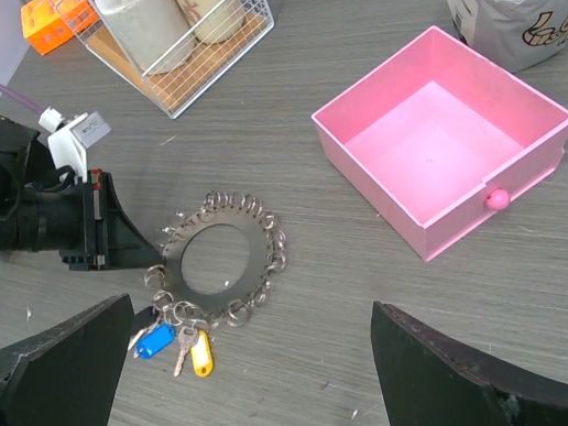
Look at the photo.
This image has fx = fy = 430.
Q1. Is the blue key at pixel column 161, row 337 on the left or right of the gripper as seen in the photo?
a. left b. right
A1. a. left

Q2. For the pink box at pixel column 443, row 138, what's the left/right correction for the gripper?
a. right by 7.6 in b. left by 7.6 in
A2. a. right by 7.6 in

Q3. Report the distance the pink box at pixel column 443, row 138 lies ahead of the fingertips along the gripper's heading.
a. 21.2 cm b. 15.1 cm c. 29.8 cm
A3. c. 29.8 cm

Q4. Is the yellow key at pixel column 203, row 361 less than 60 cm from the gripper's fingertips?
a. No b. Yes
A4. b. Yes

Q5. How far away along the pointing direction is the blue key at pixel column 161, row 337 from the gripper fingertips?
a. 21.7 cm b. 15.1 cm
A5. b. 15.1 cm

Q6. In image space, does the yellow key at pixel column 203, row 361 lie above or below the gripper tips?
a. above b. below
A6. b. below

